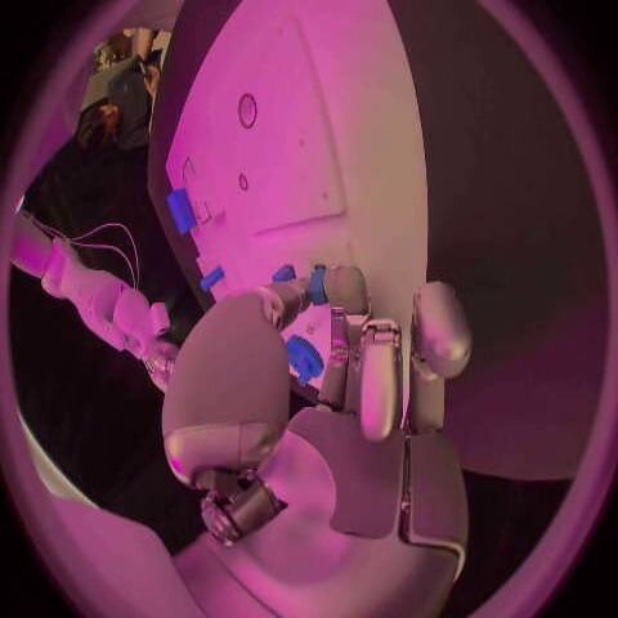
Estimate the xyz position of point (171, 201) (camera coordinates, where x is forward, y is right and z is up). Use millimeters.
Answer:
(205, -220, 136)

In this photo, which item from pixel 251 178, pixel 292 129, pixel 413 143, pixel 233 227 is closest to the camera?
pixel 413 143

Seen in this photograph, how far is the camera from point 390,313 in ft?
0.408

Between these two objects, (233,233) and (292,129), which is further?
(233,233)

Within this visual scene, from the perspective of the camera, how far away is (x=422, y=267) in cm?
9.3

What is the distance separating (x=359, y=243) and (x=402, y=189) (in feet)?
0.132

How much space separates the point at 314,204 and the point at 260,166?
0.053 m

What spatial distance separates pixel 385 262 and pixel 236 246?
0.177 metres

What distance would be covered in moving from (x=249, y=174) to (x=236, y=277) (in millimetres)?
142

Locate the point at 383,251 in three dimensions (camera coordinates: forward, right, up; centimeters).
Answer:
(10.5, 4.7, 2.9)

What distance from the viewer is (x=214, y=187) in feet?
0.533

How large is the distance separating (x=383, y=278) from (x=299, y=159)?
3.38 inches

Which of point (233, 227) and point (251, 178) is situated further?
point (233, 227)

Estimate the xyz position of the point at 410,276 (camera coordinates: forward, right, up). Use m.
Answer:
(0.101, 0.064, 0.017)

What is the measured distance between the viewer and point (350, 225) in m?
0.109

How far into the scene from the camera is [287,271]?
15.0 centimetres

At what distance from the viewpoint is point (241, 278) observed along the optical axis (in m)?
0.235

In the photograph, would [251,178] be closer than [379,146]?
No

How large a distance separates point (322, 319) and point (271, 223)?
90 mm

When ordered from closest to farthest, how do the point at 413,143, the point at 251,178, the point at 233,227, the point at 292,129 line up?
the point at 413,143, the point at 292,129, the point at 251,178, the point at 233,227

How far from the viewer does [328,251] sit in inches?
5.02

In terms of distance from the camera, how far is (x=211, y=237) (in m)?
0.235

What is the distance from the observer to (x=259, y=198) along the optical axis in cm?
13.6
